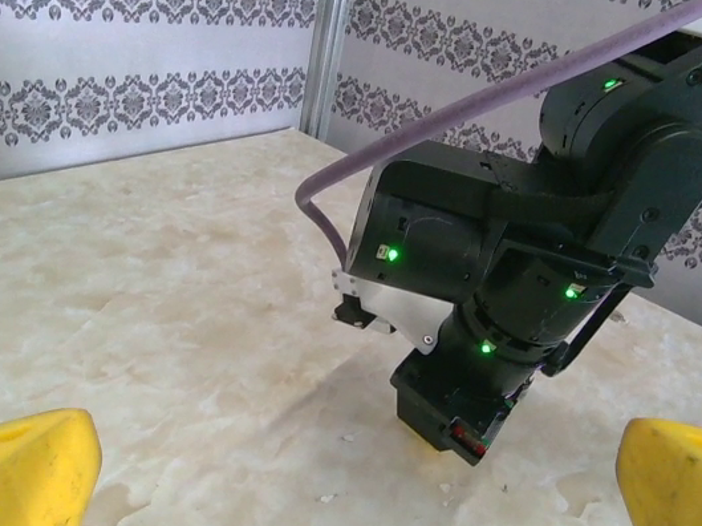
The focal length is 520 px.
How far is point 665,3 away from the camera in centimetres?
57.9

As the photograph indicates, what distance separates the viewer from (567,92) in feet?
0.770

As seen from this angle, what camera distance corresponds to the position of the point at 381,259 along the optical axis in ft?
0.769

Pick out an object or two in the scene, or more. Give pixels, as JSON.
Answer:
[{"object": "purple cable", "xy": [470, 114]}]

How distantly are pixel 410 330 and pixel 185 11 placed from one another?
56.4cm

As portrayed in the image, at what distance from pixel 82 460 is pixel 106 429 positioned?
28.2 cm

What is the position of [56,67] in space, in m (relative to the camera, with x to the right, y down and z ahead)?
(-0.329, -0.218, 0.574)

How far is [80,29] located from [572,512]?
66.3 centimetres

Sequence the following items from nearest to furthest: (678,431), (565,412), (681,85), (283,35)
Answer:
(678,431) < (681,85) < (565,412) < (283,35)

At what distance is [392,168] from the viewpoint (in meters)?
0.222

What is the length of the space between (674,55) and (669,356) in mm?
429

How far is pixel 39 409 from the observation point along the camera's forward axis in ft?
1.122

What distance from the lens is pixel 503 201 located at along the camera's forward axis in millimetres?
222

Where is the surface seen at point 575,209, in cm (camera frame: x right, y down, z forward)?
(9.2, -2.2, 21.1)

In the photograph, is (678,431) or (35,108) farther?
(35,108)

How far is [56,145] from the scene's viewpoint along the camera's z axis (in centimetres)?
61.3

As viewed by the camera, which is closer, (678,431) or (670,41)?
(678,431)

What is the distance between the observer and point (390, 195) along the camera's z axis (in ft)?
0.746
